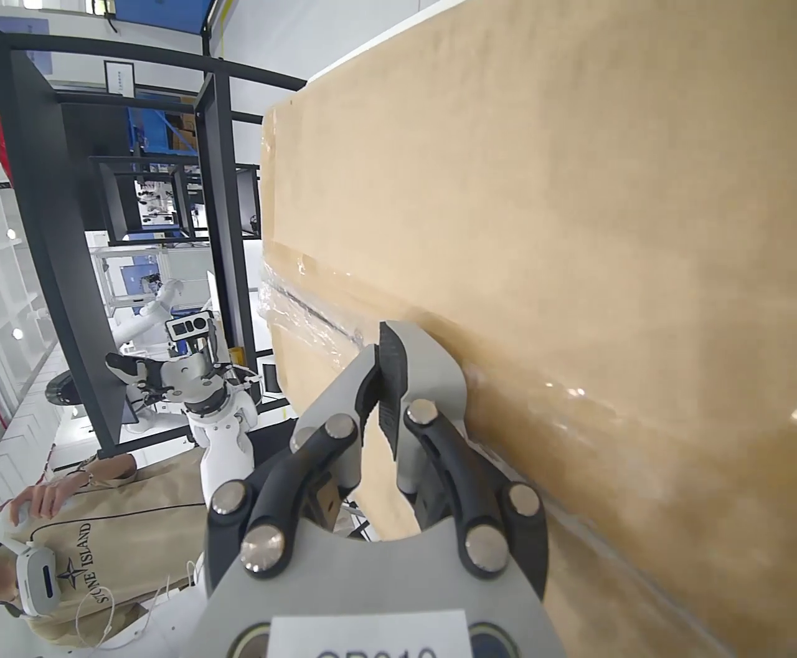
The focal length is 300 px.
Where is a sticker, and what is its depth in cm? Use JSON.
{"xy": [416, 634], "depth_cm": 4.6}
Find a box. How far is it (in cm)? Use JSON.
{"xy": [565, 188], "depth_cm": 6.7}
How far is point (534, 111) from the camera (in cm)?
6.8
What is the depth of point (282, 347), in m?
0.257
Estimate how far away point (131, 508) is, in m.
0.894
